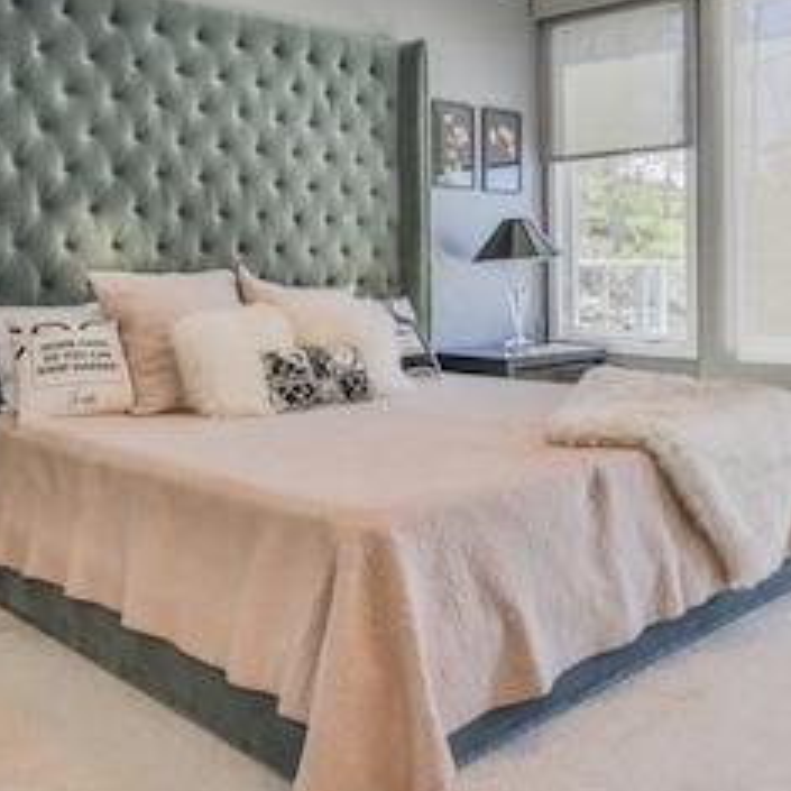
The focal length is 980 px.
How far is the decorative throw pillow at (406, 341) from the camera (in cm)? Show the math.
Endpoints: (392, 297), (425, 376)
Actual size ~ 37.7 cm
Size in the image = sqrt((425 - 392)**2 + (376 - 297)**2) = 86 px
Distance = focal length * actual size / size in the image = 980 * 37.7 / 86 = 429.6 cm
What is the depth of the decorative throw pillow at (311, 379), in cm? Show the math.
Endpoints: (266, 383), (366, 369)
Actual size ~ 34.1 cm
Size in the image = sqrt((366 - 266)**2 + (383 - 369)**2) = 101 px
Distance = focal length * actual size / size in the image = 980 * 34.1 / 101 = 330.9 cm
